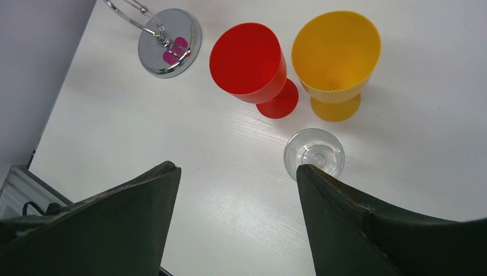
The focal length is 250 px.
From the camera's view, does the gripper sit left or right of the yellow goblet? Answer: Left
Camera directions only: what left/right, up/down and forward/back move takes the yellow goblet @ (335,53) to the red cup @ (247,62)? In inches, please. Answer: 4.1 inches to the left, 0.2 inches down, 1.0 inches forward
